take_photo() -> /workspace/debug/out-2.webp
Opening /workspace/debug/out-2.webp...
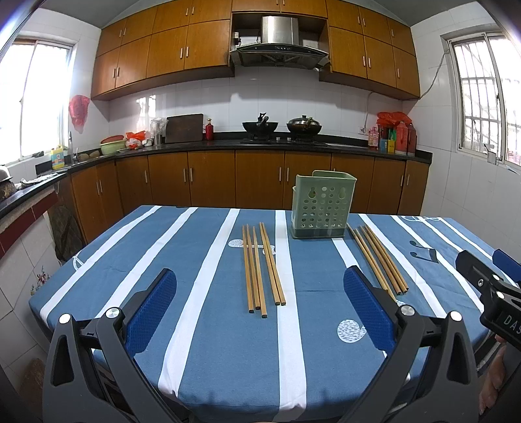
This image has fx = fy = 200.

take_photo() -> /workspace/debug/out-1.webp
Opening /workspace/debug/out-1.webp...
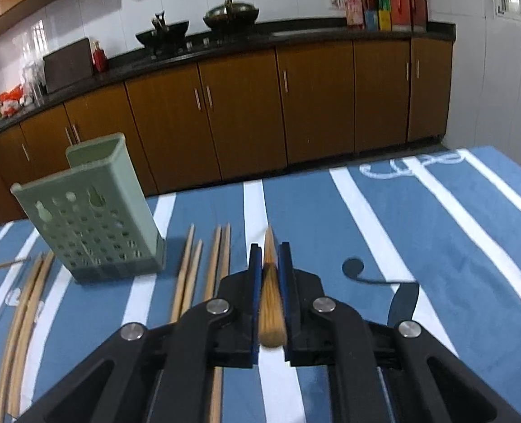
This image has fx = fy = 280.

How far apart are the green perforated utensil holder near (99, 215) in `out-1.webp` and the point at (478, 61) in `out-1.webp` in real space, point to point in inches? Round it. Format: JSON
{"result_in": 73}
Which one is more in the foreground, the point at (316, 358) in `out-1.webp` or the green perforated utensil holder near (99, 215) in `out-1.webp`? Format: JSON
{"result": "point at (316, 358) in `out-1.webp`"}
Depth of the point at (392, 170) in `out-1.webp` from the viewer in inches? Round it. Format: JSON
{"result_in": 16}
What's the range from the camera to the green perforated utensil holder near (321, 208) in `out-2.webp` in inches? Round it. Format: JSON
{"result_in": 17}
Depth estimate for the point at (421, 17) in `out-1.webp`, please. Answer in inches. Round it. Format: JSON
{"result_in": 50}
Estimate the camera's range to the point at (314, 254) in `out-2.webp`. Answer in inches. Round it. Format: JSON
{"result_in": 15}
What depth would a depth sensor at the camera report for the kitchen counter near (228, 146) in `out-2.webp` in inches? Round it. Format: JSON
{"result_in": 58}
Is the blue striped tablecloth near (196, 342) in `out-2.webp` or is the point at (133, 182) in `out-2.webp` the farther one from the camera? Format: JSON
{"result": "point at (133, 182) in `out-2.webp`"}
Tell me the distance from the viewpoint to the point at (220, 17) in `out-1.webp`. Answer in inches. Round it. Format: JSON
{"result_in": 47}
